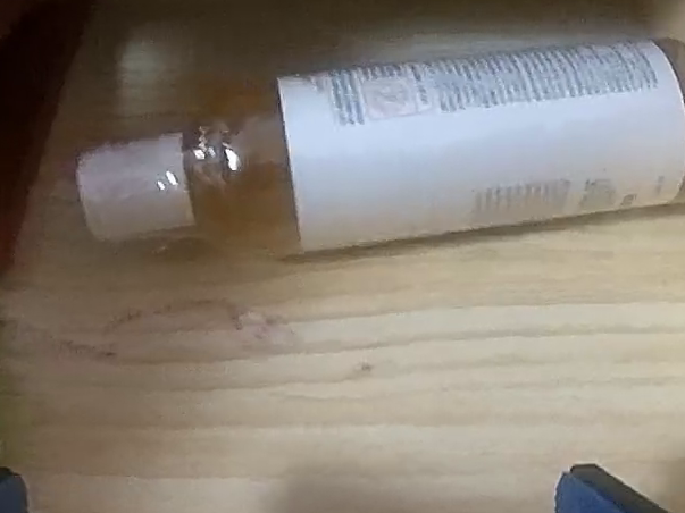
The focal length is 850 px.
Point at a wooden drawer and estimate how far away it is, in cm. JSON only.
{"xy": [282, 468], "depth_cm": 21.0}
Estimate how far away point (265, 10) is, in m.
0.30
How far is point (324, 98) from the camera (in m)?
0.21
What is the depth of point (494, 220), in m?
0.22
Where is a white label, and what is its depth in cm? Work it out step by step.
Location: (408, 150)
Opposite edges: (476, 57), (498, 224)
Span in the image = sqrt((498 - 476)^2 + (224 - 57)^2) = 168 px
Physical span ≈ 4.4 cm
Depth = focal length * physical span / span in the image = 850 * 4.4 / 168 = 22.3 cm
